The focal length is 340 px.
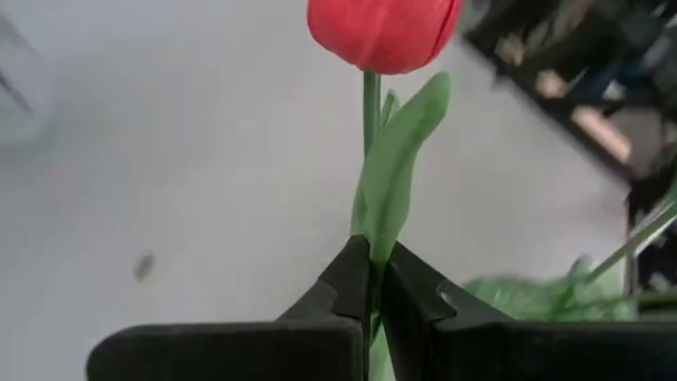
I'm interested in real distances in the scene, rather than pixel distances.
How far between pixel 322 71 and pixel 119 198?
0.25 metres

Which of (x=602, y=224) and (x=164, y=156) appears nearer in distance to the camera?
(x=164, y=156)

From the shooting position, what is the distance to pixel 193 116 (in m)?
0.30

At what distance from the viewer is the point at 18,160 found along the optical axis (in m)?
0.23

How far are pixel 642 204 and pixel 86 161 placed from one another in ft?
2.38

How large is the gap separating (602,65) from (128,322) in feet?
1.16

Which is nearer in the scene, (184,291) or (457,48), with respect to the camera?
(184,291)

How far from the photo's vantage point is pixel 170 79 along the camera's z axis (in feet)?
1.02

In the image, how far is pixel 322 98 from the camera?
377 millimetres

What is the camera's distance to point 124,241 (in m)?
0.23

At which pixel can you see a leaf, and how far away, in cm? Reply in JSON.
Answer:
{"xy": [397, 159], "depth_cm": 8.8}

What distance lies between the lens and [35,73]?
26.2 cm

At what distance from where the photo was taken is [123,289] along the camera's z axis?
0.729 ft

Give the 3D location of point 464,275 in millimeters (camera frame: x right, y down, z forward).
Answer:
(123, 82, 343)

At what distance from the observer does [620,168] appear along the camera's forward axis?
579 mm

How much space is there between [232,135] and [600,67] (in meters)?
0.29

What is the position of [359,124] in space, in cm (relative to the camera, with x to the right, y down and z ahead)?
(1.9, -7.7, 38.2)

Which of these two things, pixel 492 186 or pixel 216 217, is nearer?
pixel 216 217
